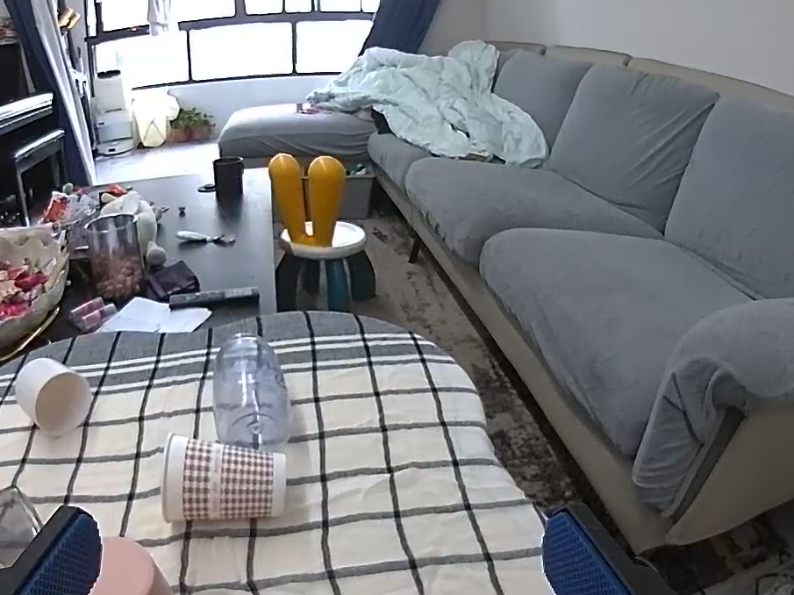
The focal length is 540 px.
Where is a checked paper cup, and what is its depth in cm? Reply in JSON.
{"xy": [222, 478], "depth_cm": 39.2}
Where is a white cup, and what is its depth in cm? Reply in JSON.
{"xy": [53, 395], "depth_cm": 48.1}
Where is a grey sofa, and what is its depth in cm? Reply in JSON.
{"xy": [709, 244], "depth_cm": 109.7}
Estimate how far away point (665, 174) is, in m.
1.302
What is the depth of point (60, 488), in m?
0.444
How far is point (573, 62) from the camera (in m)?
1.845
